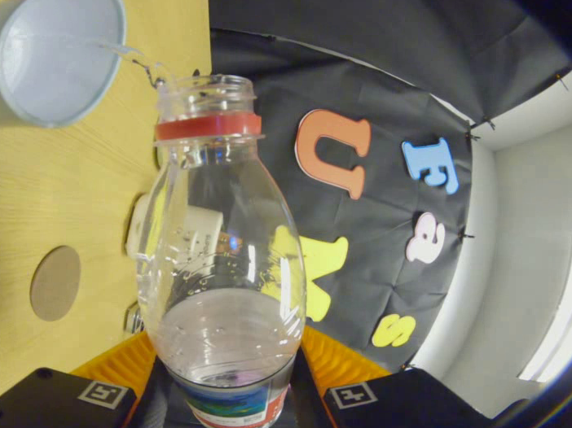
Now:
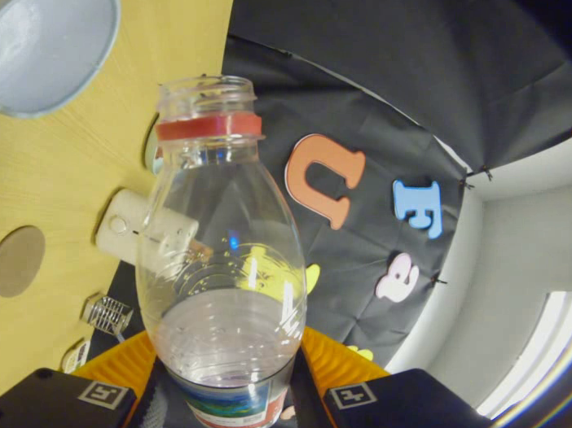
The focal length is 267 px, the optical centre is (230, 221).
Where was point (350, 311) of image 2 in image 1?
[385, 279]
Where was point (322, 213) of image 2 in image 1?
[339, 185]
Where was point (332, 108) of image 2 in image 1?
[327, 82]
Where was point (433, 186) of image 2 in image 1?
[440, 143]
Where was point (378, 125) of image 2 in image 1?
[375, 92]
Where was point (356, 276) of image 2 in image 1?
[384, 242]
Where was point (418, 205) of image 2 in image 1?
[430, 163]
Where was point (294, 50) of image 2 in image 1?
[276, 32]
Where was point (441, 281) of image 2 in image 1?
[468, 235]
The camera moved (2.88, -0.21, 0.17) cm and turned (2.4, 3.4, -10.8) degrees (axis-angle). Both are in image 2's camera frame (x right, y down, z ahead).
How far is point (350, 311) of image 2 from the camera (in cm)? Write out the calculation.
Same point in image 1: (385, 279)
Lens distortion: too large to triangulate
Depth by eye ≈ 95.4 cm
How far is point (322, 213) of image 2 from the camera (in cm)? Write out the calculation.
Same point in image 1: (339, 185)
Lens distortion: too large to triangulate
Depth by eye ≈ 90.2 cm
